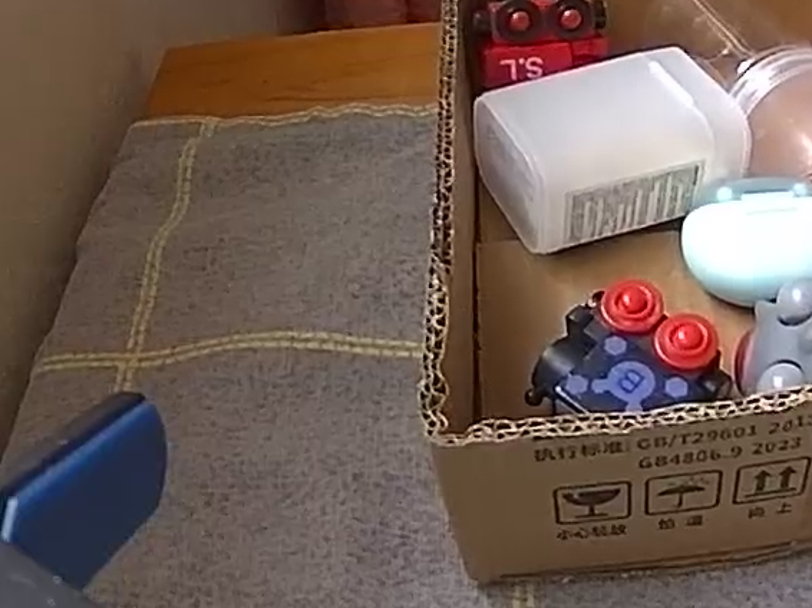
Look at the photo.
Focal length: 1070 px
Q: To avoid crossing, the arm entering from the image's right edge should take which object, the red toy train or the grey figurine?
A: the grey figurine
Q: With columns numbered from the right edge, is the column shift that would bring the grey figurine to the centre positive or negative?
A: positive
Q: If the photo is rotated 90 degrees clockwise, which ends up farther right: the grey figurine or the white plastic bottle at [609, 145]?
A: the white plastic bottle
Q: If someone viewed this photo upside down, would the red toy train look lower than the white plastic bottle at [609, 145] to them?
A: yes
